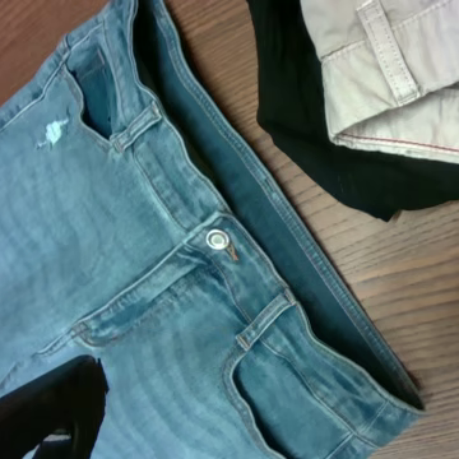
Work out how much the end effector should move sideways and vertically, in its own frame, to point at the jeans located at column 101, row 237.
15.3cm left, 7.2cm down
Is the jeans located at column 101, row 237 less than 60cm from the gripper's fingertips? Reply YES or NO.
YES
